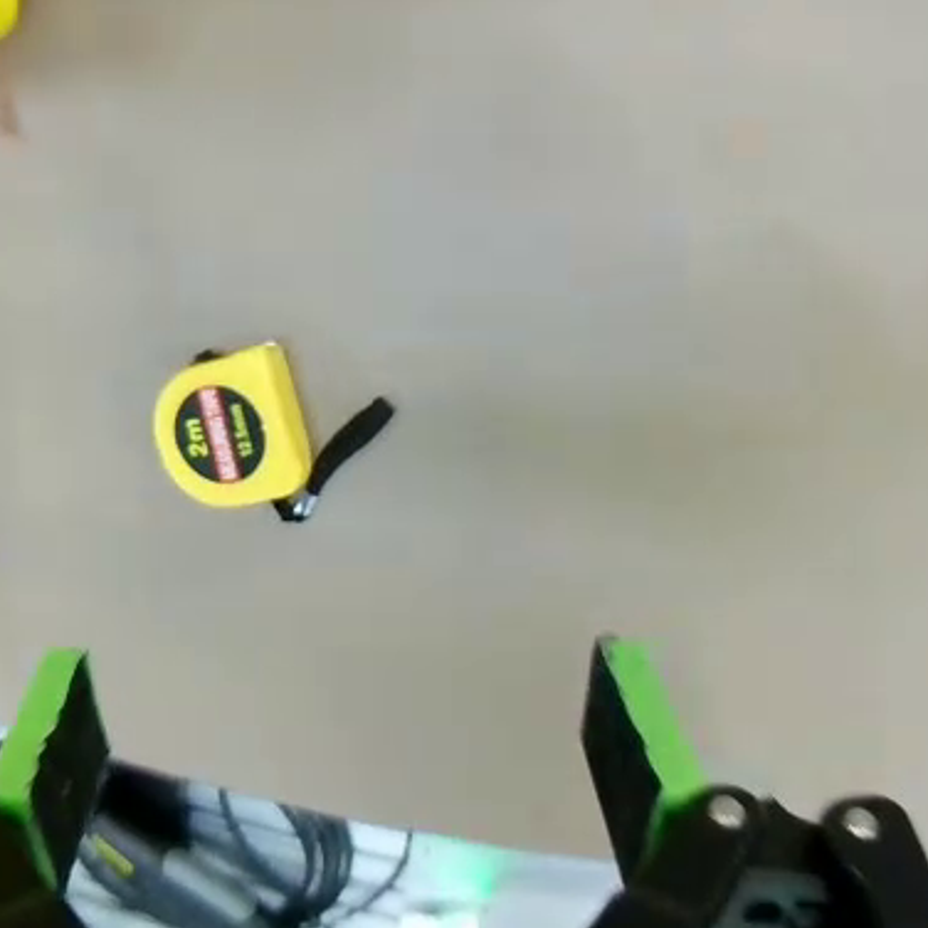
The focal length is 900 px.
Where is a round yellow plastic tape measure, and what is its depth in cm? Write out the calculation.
Location: (230, 438)
Edges: (211, 361), (250, 504)
Apparent span = √((250 - 211)² + (504 - 361)²) = 148 px
Actual span ≈ 5.7 cm
Depth = focal length · actual span / apparent span = 900 · 5.7 / 148 = 34.7 cm
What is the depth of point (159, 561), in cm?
39.0
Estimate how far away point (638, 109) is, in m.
0.290
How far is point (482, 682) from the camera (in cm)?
35.6
